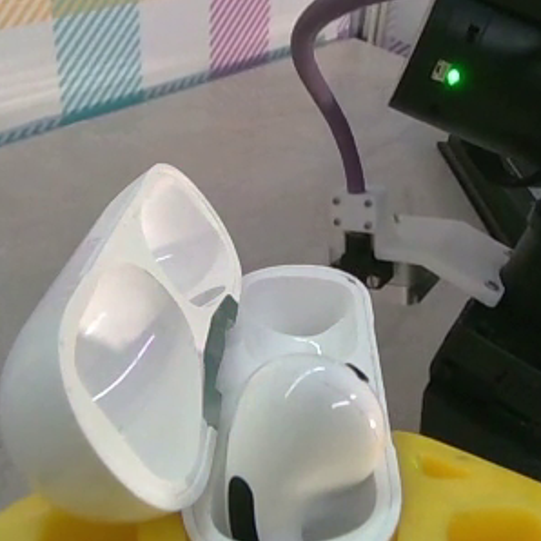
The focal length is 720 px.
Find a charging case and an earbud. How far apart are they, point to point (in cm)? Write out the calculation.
Charging case: at (140, 347), depth ≈ 7.4 cm
Earbud: at (309, 429), depth ≈ 6.6 cm
Gap in the image plane ≈ 1.8 cm
Depth gap = 7.4 - 6.6 = 0.8 cm
Distance = √(gap in the image plane² + depth gap²) = √(1.8² + 0.8²) = 2.0 cm
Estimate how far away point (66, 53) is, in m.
0.61
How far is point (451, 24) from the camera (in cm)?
22.9
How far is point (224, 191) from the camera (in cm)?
53.4
